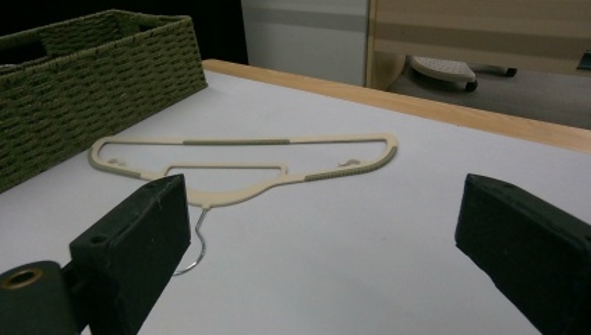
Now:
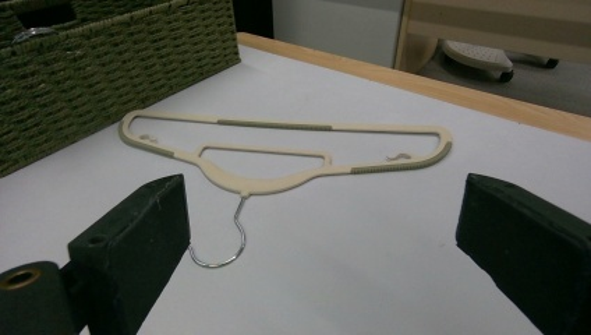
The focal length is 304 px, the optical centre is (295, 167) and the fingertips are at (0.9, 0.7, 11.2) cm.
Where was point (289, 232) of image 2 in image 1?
[246, 238]
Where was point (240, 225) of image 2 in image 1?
[200, 235]
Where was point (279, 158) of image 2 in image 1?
[239, 172]
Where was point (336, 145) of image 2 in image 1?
[292, 157]
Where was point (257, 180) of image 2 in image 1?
[218, 193]
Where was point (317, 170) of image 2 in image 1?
[273, 180]
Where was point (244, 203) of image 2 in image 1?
[205, 215]
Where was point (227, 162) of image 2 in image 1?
[191, 179]
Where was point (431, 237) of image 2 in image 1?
[385, 234]
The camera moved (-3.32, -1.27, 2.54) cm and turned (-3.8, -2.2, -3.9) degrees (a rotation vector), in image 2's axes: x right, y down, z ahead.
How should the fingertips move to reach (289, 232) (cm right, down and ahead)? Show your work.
Same point in image 1: (246, 238)
Lens distortion: small
Corrected for the turn = (246, 238) rotated by (3.8, 2.2, 3.9) degrees = (255, 214)
Parallax in x = 255 - 289 = -34 px
Pixels from centre = 255 - 295 = -40 px
Depth = (focal length * move right - pixels from centre * move ahead) / parallax = (304 * (-3.32) - (-40) * 2.54) / (-34) = (-1009.28 - (-101.6)) / (-34) = -907.68 / (-34) = 26.7 cm
Right of the camera = (x - centre x) * depth / focal length = (289 - 295) * 26.7 / 304 = -0.5 cm
Down from the camera = (y - centre y) * depth / focal length = (232 - 167) * 26.7 / 304 = 5.7 cm
Offset = (right, down, depth) - fingertips = (-0.5, 5.7, 26.7) - (0.9, 0.7, 11.2) = (-1.4, 5.0, 15.5) cm
Between the fingers? no
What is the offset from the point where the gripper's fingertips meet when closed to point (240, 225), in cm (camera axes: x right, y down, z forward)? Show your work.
Same point in image 1: (200, 235)
Lens distortion: small
Corrected for the turn = (200, 235) rotated by (3.8, 2.2, 3.9) degrees = (210, 207)
Parallax in x = 210 - 240 = -30 px
Pixels from centre = 210 - 295 = -85 px
Depth = (focal length * move right - pixels from centre * move ahead) / parallax = (304 * (-3.32) - (-85) * 2.54) / (-30) = (-1009.28 - (-215.9)) / (-30) = -793.38 / (-30) = 26.4 cm
Right of the camera = (x - centre x) * depth / focal length = (240 - 295) * 26.4 / 304 = -4.8 cm
Down from the camera = (y - centre y) * depth / focal length = (225 - 167) * 26.4 / 304 = 5.0 cm
Offset = (right, down, depth) - fingertips = (-4.8, 5.0, 26.4) - (0.9, 0.7, 11.2) = (-5.7, 4.3, 15.2) cm
Between the fingers? no
